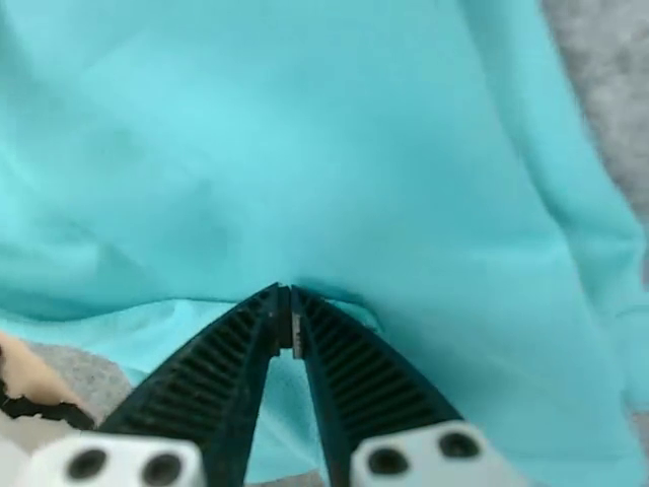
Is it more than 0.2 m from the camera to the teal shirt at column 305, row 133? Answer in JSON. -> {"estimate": false}
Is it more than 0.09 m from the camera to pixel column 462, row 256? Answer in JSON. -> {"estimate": true}
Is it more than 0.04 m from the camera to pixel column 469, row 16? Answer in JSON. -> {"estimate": true}
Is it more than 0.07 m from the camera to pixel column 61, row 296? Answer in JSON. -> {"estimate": true}
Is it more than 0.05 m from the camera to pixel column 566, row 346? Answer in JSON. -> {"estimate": true}
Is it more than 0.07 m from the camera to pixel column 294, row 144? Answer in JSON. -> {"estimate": true}
